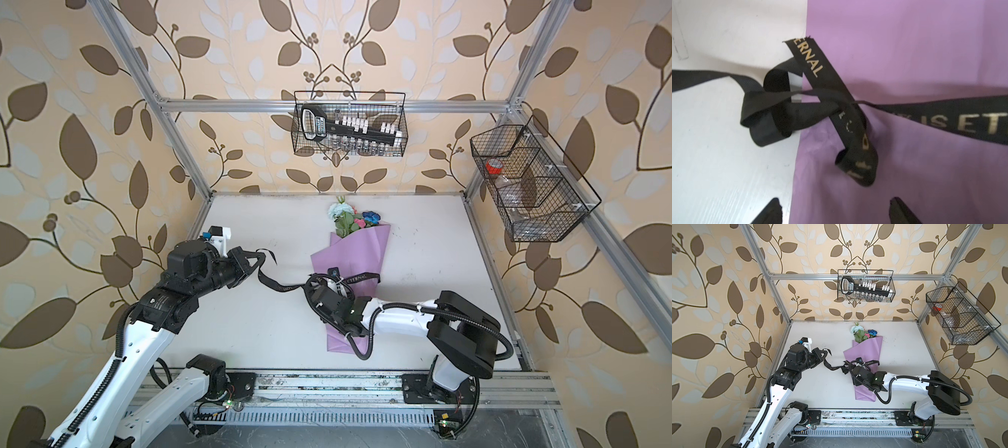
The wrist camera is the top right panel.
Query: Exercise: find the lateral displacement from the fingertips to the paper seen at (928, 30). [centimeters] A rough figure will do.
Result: Right 6 centimeters
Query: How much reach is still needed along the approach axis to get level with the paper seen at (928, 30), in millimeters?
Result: 63 millimeters
